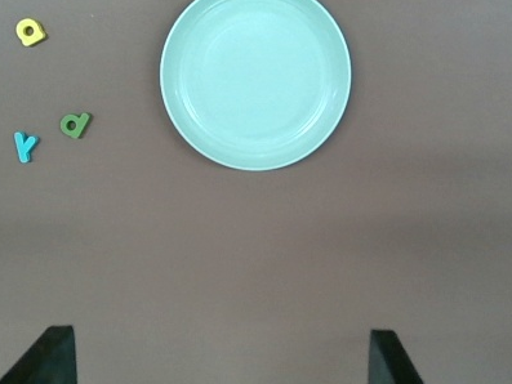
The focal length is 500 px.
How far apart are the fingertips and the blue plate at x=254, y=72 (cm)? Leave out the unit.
40.5
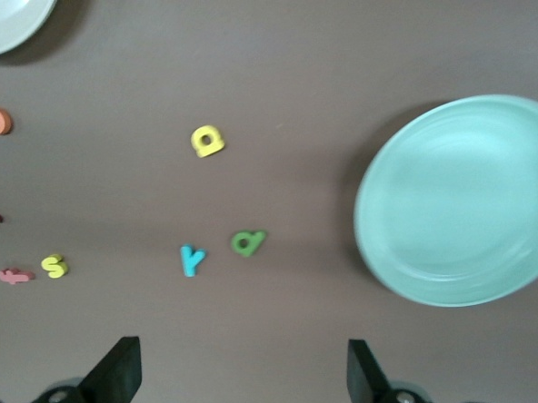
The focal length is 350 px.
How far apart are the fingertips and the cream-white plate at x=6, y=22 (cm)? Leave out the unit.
33.0
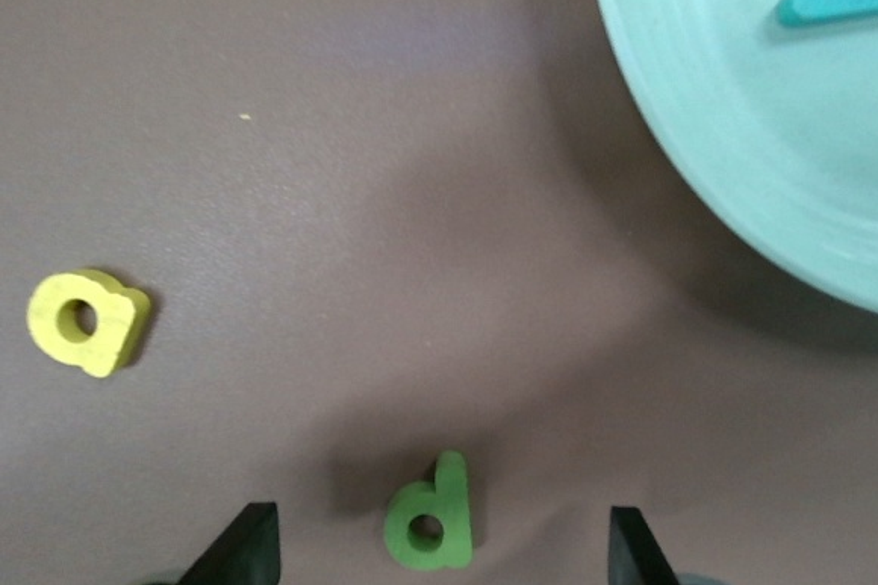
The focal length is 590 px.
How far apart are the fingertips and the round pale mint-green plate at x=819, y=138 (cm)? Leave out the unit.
13.9
